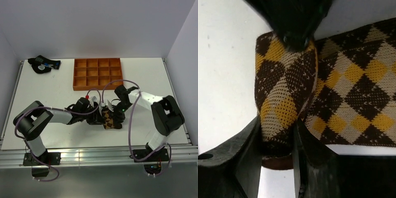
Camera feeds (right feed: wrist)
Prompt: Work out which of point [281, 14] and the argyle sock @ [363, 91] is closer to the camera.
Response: Point [281, 14]

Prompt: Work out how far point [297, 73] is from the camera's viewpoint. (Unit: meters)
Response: 0.123 m

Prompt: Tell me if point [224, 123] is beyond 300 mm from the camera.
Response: Nope

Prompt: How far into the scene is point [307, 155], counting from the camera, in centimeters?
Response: 7.8 cm

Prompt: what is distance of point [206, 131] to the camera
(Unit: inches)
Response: 8.7 in

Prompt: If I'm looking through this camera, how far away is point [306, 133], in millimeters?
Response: 107 mm

